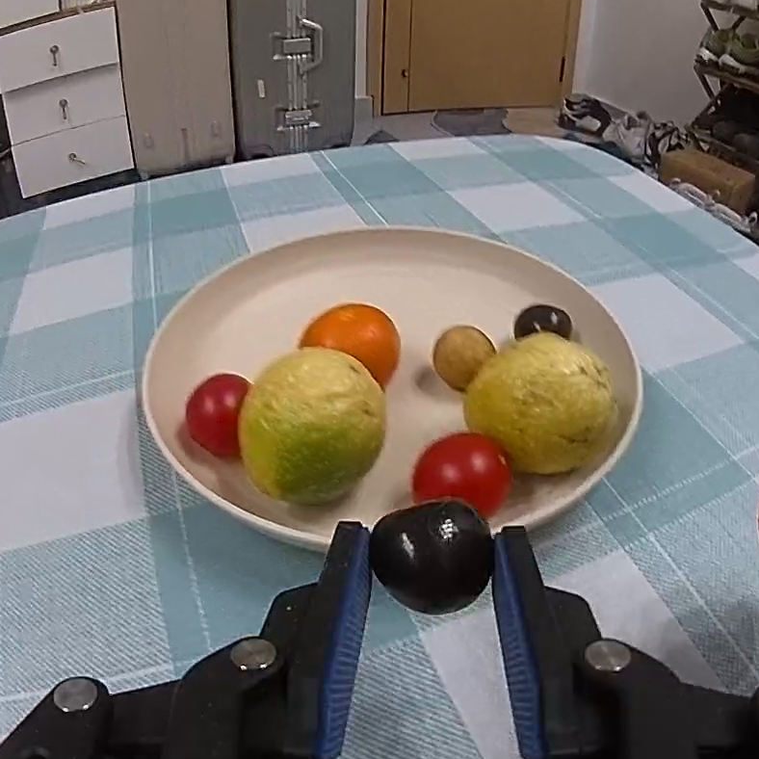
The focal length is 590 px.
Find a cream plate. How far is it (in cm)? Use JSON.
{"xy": [433, 277], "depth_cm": 34.9}
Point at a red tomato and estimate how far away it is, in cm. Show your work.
Position in the image: (465, 464)
Edge pixels: (417, 461), (510, 482)
Apparent span = sqrt((510 - 417)^2 + (482 - 461)^2) = 95 px
Physical span ≈ 3.4 cm
Depth = focal length * physical span / apparent span = 590 * 3.4 / 95 = 21.1 cm
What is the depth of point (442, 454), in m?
0.210
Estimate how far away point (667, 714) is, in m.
0.063
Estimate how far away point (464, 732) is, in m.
0.170
